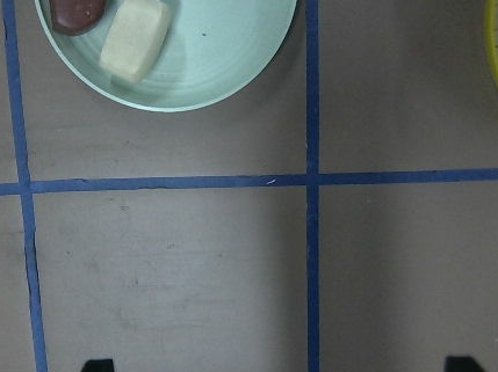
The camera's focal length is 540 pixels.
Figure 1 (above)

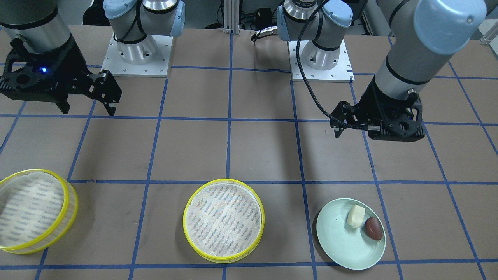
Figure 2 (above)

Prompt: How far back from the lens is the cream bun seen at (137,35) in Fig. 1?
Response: 39.2 centimetres

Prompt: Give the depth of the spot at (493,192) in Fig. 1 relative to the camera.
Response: 45.4 centimetres

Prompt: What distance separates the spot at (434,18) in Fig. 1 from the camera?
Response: 42.9 centimetres

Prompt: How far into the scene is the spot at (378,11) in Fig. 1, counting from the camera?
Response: 42.7 centimetres

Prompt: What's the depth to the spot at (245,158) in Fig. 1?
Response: 44.7 centimetres

